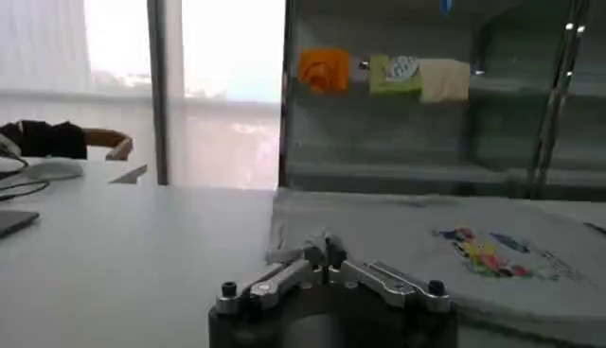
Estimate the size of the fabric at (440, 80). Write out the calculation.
Actual span ≈ 18.5 cm
Edge pixels: (421, 80), (469, 80)
Apparent span = 469 − 421 = 48 px
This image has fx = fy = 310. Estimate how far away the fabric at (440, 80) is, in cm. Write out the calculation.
Distance from the camera = focal length × actual span / apparent span = 310 × 18.5 / 48 = 119.5 cm
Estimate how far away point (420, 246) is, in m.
0.446
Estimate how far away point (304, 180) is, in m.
1.575
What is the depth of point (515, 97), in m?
1.253
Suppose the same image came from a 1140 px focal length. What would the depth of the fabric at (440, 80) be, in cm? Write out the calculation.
Distance from the camera = focal length × actual span / apparent span = 1140 × 18.5 / 48 = 439.4 cm
